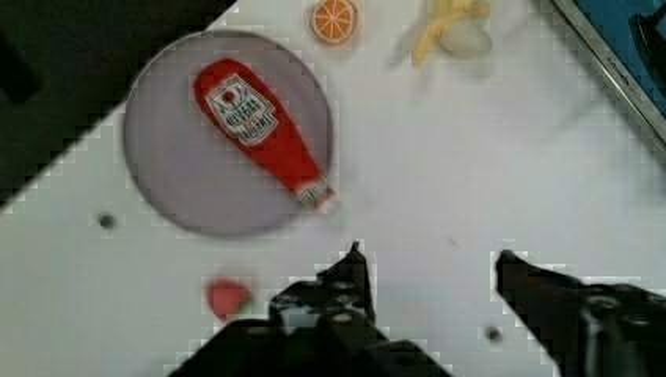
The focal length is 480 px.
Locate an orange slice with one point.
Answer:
(333, 19)

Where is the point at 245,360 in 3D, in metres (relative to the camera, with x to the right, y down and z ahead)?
(-0.018, 0.033, 0.093)

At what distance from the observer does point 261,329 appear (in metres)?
0.104

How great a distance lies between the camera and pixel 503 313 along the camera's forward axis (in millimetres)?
591

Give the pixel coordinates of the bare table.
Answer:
(487, 172)

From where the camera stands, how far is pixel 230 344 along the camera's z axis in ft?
0.325

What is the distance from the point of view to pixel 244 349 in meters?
0.097

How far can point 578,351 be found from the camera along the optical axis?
4.95 inches

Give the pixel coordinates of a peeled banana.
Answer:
(451, 30)

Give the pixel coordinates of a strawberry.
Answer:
(226,299)

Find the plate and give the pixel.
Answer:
[168,184]

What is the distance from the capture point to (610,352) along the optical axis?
0.371 ft

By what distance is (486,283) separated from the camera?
1.934 feet

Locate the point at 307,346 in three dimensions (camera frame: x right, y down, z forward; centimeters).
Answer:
(-0.7, 3.6, 10.7)

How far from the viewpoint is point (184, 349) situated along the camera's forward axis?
58.7 cm
